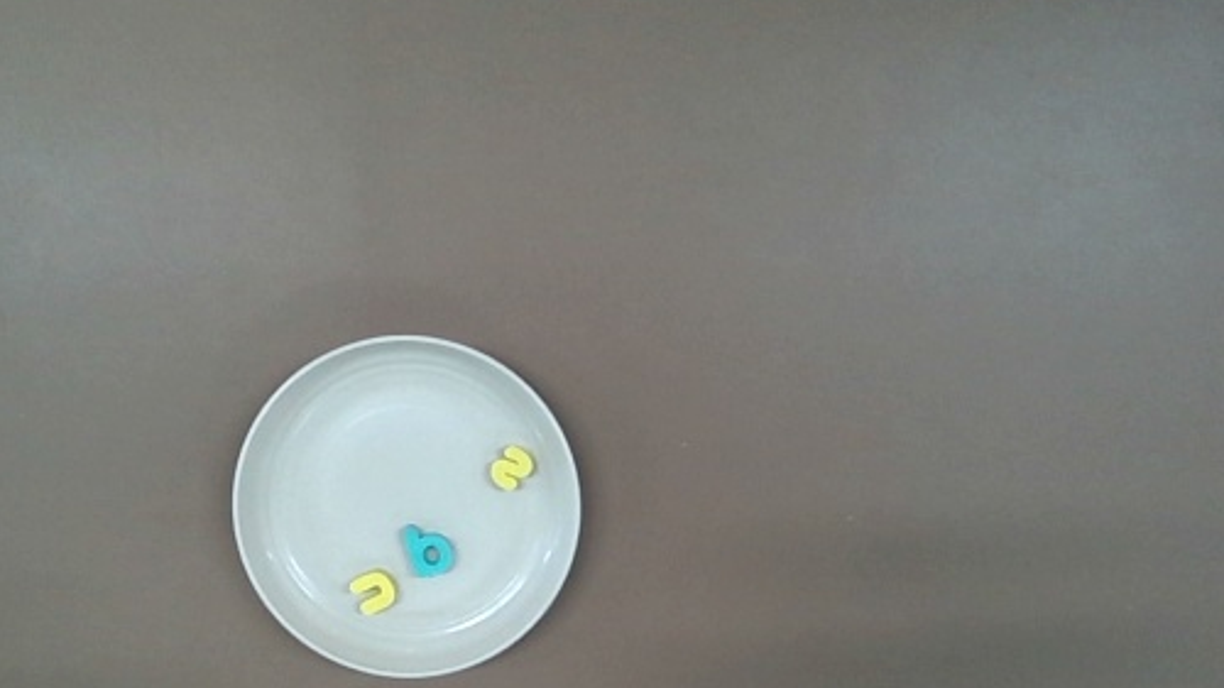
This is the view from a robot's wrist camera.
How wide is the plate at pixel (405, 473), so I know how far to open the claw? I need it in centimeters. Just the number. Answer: 19.7
